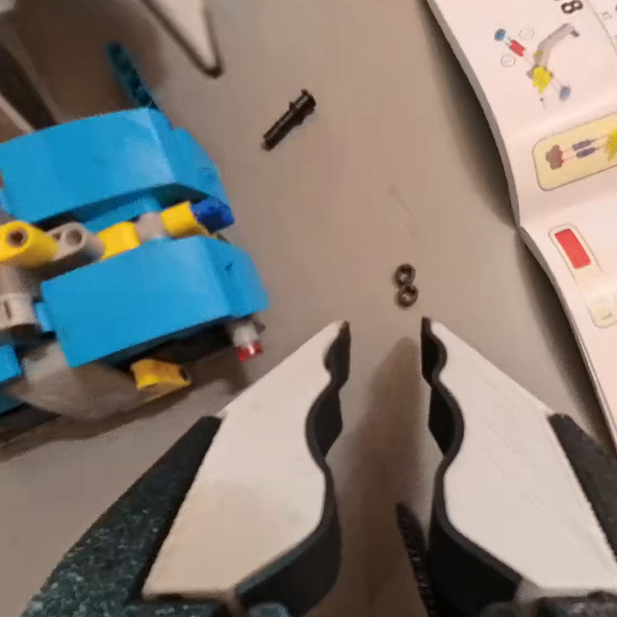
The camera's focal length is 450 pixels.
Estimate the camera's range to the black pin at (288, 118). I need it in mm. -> 188
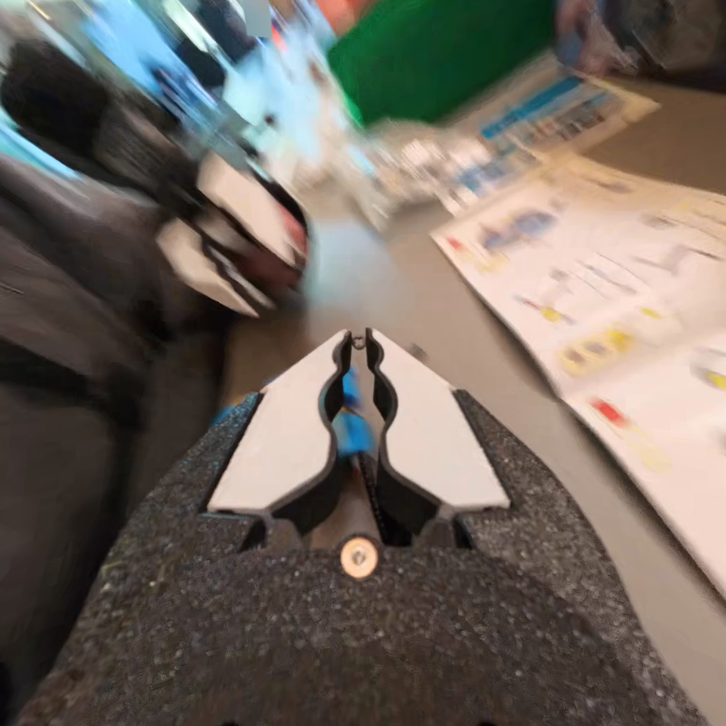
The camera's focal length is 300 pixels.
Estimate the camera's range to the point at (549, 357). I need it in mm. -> 168
